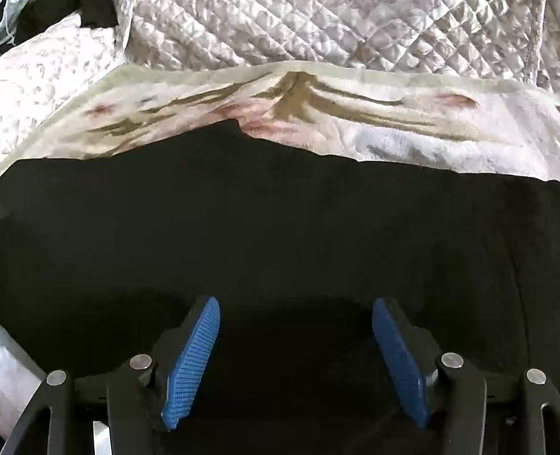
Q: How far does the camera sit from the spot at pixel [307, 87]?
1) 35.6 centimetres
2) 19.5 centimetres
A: 1
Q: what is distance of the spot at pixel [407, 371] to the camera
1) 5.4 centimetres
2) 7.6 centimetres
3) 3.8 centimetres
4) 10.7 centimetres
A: 2
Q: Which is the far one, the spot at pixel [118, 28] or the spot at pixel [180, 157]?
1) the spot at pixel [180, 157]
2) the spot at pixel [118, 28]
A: 2
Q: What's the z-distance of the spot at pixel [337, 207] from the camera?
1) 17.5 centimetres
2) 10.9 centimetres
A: 1
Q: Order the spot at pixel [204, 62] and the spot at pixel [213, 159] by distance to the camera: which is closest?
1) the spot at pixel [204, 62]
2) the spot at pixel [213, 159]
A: 2
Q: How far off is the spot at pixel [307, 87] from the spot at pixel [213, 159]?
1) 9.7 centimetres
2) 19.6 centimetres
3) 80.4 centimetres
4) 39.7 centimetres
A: 2
